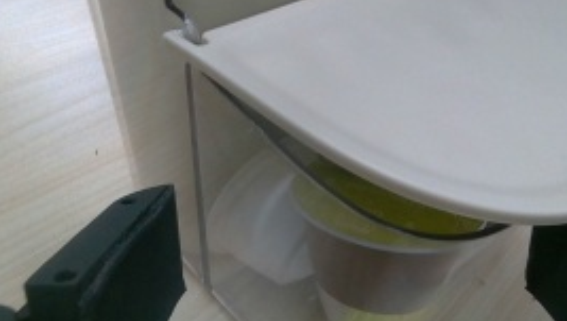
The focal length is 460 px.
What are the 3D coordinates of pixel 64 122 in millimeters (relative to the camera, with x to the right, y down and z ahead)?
(-116, -20, 254)

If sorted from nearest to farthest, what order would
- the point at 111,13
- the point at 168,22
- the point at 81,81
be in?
the point at 168,22
the point at 111,13
the point at 81,81

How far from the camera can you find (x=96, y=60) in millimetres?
292

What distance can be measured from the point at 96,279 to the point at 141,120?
0.307 ft

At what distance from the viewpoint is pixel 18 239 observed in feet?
0.666

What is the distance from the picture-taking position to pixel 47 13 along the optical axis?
320 mm

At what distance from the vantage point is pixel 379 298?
0.116 m

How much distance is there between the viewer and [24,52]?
0.950 feet

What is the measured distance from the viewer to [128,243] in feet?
0.246

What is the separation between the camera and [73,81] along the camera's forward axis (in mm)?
276

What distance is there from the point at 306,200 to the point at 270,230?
0.038m

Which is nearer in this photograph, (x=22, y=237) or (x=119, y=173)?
(x=22, y=237)

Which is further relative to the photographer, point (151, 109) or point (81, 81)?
point (81, 81)

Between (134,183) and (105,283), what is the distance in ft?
0.453

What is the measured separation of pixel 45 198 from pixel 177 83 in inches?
5.37

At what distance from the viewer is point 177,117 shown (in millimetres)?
129

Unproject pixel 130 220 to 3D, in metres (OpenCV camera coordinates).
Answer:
(-0.026, 0.010, 0.080)
